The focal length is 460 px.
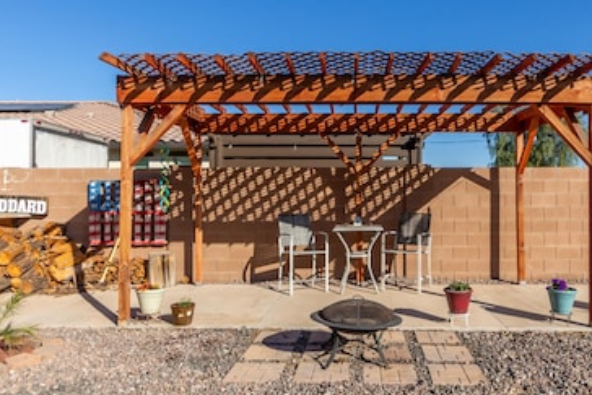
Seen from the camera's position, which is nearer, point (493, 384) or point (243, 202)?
point (493, 384)

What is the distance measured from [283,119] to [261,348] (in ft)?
12.5

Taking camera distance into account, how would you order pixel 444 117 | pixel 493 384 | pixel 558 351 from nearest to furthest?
pixel 493 384, pixel 558 351, pixel 444 117

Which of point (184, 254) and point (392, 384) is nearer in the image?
point (392, 384)

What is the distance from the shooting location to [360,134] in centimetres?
711

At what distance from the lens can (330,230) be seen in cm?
715

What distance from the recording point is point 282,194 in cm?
721

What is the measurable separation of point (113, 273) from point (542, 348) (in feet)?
18.7

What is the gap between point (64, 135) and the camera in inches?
482

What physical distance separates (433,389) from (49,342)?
3.21 meters

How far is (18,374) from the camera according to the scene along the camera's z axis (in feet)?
11.8

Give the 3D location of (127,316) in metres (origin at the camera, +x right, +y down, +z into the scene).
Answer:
(-1.67, 1.20, 4.97)

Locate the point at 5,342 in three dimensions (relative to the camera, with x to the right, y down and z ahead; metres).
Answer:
(-2.22, 1.13, 3.94)

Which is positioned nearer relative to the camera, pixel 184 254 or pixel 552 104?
pixel 552 104

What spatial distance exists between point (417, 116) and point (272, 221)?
2690 mm

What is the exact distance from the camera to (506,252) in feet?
21.9

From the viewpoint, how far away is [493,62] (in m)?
4.17

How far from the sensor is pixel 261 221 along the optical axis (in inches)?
284

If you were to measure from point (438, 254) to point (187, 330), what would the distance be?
3900 millimetres

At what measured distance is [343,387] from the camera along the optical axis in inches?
122

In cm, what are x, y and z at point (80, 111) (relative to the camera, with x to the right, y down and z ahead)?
(-718, -293, 1688)

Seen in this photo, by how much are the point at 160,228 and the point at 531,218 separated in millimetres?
5575

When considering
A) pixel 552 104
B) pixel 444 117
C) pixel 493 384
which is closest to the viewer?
pixel 493 384
